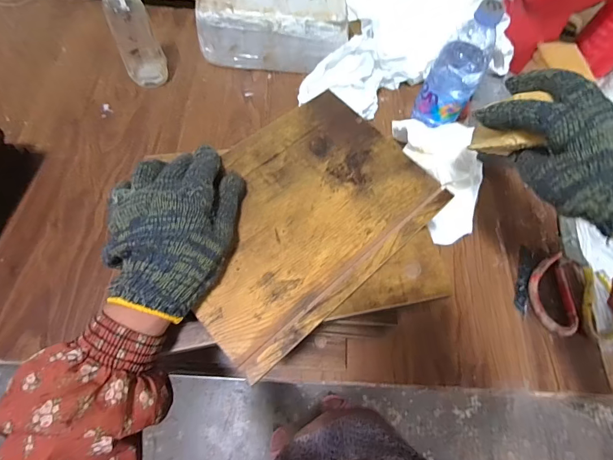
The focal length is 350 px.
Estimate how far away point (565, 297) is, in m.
0.46
